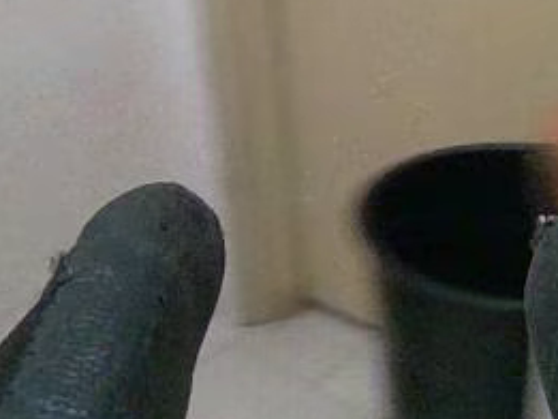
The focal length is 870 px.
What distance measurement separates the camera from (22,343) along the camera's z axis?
0.07m

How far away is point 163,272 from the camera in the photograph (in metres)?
0.08

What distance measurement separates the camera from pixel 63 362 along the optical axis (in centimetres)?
6.6

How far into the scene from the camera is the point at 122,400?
0.07 metres

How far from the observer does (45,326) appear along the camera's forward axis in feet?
0.23

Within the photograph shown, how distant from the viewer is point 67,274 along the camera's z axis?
7.9 cm

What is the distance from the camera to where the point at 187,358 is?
0.09 m

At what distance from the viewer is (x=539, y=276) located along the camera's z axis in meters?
0.10

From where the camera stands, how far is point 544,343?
96 millimetres
